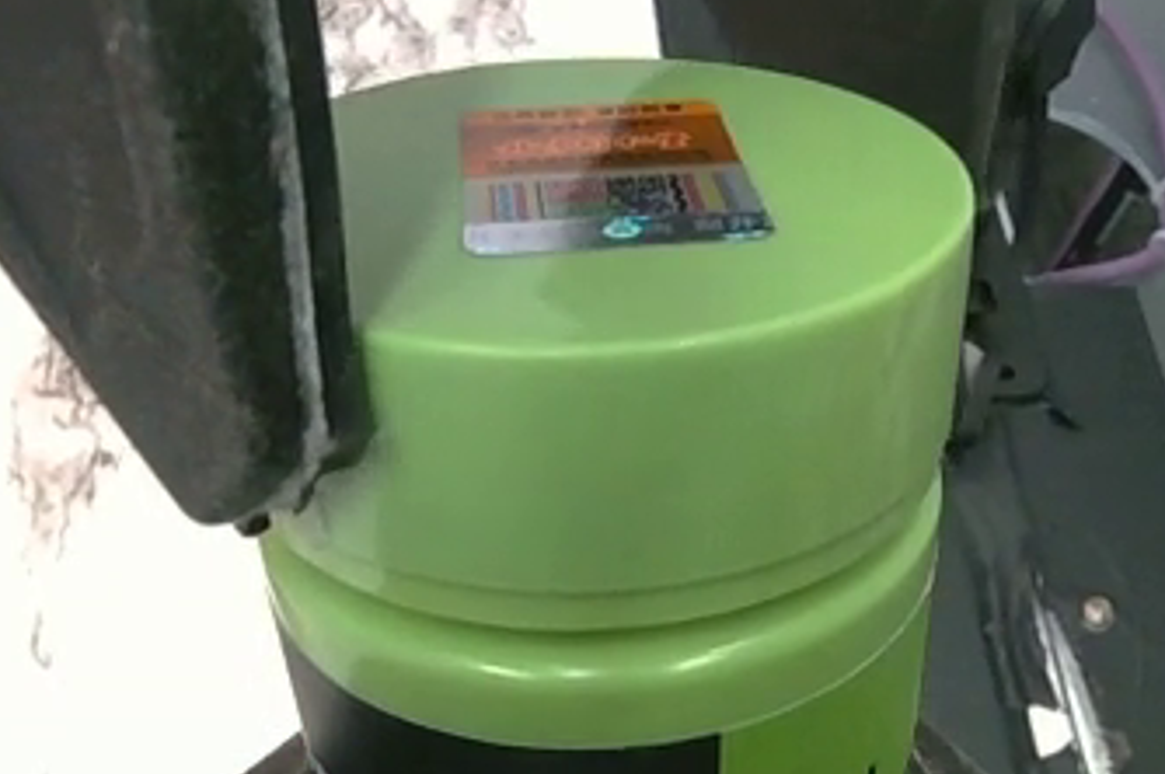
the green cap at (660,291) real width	3.5 centimetres
